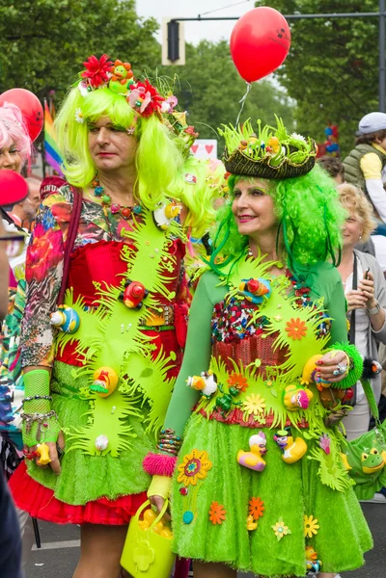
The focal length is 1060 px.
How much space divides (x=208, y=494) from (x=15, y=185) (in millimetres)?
1665

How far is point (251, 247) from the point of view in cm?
375

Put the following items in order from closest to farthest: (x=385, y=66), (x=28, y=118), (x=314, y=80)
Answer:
(x=28, y=118) < (x=385, y=66) < (x=314, y=80)

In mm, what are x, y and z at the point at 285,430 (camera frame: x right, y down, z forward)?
(304, 466, 3496)

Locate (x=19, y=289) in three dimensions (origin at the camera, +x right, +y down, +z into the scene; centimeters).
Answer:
(-68, 0, 418)

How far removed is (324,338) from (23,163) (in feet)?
7.55

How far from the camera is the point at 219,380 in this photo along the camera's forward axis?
3607 mm

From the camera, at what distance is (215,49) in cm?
6138

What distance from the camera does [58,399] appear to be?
389cm

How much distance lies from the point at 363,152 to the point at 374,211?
52 cm

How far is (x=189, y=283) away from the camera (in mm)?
4312

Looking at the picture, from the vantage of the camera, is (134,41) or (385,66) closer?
(385,66)

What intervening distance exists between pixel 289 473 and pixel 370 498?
0.99m

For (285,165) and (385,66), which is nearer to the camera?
(285,165)

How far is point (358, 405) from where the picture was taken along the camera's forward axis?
5.13 metres

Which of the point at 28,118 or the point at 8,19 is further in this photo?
the point at 8,19

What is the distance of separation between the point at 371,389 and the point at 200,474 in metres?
1.18

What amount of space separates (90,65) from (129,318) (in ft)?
3.24

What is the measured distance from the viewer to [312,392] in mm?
3557

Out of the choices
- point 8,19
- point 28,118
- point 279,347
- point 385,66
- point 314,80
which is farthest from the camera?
point 314,80

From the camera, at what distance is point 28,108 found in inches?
273

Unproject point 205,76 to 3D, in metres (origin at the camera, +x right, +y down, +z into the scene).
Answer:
(0.63, -11.15, 55.56)

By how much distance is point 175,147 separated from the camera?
423cm
